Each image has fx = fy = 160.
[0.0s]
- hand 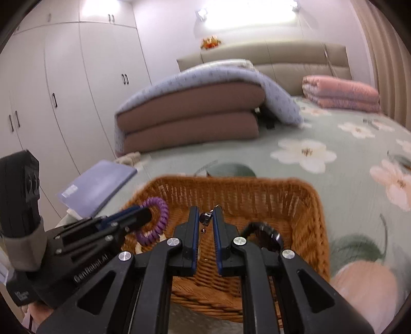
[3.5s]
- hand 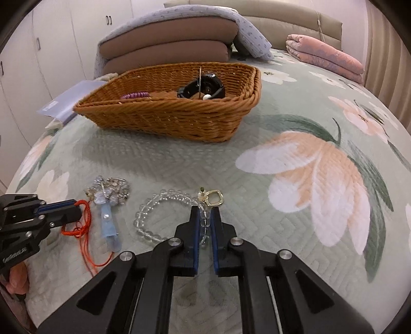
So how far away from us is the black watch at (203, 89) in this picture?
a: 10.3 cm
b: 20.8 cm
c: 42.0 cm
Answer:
b: 20.8 cm
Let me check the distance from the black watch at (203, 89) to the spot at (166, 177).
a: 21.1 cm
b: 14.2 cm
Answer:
b: 14.2 cm
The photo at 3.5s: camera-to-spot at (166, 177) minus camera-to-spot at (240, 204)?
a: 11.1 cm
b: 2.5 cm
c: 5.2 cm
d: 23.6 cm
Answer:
b: 2.5 cm
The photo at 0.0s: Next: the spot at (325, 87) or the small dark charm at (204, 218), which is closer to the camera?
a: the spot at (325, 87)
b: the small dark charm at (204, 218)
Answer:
b: the small dark charm at (204, 218)
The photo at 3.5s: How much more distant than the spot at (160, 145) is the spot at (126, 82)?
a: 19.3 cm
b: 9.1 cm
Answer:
b: 9.1 cm
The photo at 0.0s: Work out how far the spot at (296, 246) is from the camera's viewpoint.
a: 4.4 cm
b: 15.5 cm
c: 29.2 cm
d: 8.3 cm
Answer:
b: 15.5 cm
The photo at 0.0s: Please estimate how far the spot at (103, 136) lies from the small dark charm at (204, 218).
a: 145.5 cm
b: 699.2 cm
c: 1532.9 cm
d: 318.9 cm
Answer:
a: 145.5 cm
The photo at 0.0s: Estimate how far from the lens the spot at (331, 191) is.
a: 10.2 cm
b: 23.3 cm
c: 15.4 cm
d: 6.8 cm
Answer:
b: 23.3 cm
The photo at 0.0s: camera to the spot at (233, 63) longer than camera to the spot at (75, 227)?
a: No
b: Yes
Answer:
b: Yes
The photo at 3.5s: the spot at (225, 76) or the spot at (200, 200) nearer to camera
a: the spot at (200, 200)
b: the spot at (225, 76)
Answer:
a: the spot at (200, 200)
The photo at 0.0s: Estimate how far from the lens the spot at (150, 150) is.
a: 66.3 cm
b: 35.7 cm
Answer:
a: 66.3 cm
